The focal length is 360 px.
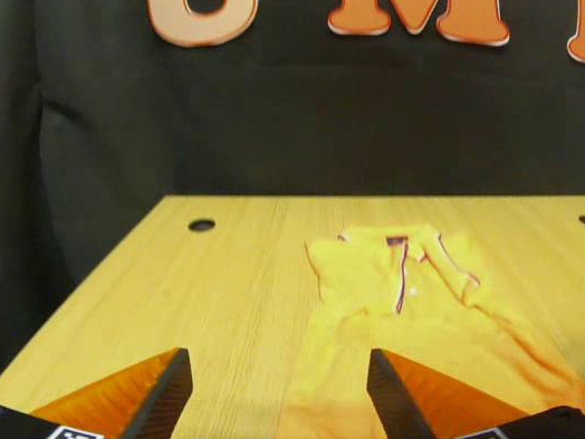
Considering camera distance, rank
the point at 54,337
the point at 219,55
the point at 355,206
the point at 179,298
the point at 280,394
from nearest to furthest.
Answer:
the point at 280,394 < the point at 54,337 < the point at 179,298 < the point at 219,55 < the point at 355,206

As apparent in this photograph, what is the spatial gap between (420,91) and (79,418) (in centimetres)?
76.7

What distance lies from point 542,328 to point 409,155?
0.506 m

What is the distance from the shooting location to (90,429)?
0.236 feet

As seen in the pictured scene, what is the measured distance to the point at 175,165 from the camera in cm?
82.4

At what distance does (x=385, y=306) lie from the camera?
0.444 meters

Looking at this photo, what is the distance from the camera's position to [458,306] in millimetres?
430

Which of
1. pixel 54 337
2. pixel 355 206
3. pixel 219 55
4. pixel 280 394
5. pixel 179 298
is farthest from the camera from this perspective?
pixel 355 206

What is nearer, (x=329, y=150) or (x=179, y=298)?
(x=179, y=298)

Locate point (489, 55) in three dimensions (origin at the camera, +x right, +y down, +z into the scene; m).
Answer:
(0.415, -0.378, 0.587)

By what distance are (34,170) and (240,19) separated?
63.3 cm

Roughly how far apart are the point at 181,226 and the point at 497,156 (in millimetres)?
729

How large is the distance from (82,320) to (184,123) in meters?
0.538

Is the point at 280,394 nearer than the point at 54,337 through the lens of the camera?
Yes

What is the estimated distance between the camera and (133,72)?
0.704 meters

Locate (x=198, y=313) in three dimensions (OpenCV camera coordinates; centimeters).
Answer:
(-12.6, 14.5, 45.7)

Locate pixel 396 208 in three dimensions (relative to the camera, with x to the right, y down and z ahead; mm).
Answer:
(229, -26, 759)

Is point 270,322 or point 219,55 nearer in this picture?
point 270,322

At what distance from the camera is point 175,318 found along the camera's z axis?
44.4cm

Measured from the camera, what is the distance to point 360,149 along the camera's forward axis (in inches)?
29.59

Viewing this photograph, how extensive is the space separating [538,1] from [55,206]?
4.152 feet

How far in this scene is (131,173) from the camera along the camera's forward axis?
81.4 centimetres

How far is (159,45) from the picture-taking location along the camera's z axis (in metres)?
0.671
